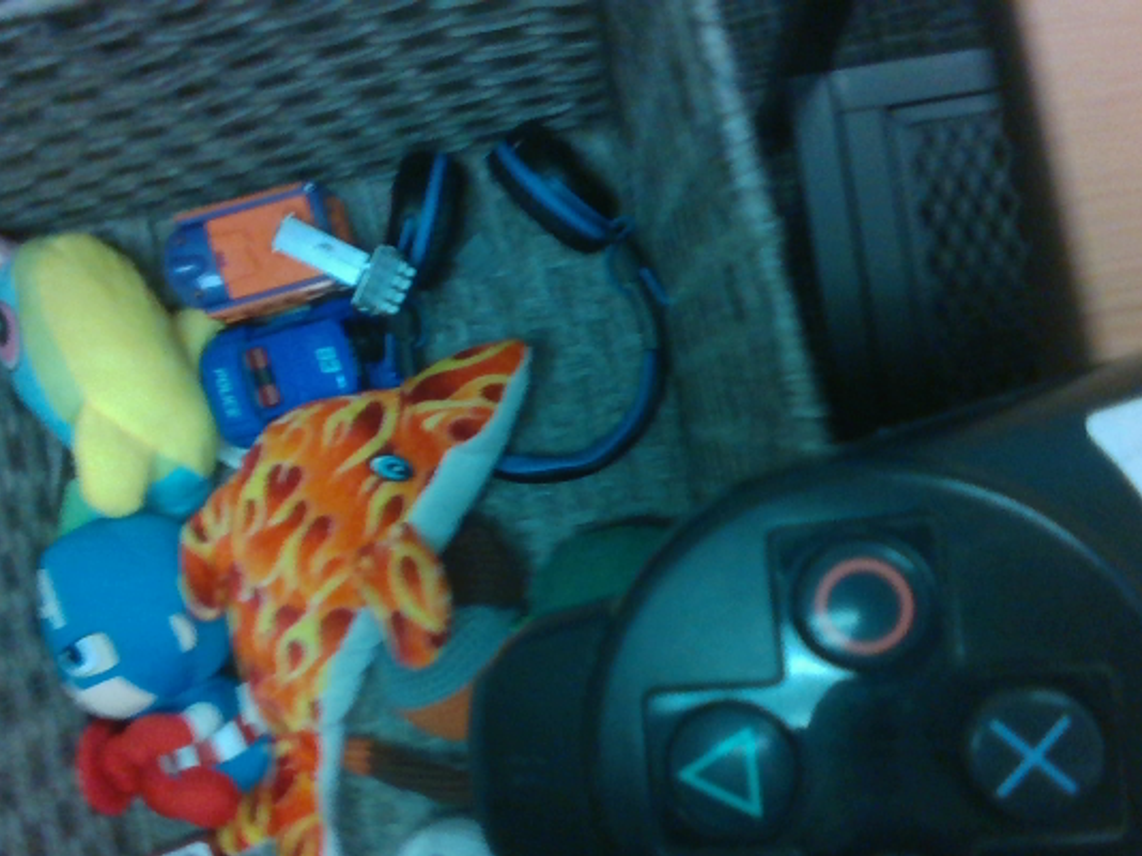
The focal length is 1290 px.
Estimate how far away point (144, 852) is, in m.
0.677
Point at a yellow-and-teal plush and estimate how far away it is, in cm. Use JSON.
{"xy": [99, 362], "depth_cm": 59.9}
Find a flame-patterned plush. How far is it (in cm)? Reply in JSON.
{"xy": [313, 546], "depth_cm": 58.5}
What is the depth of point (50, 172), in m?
0.563
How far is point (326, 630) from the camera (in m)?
0.596
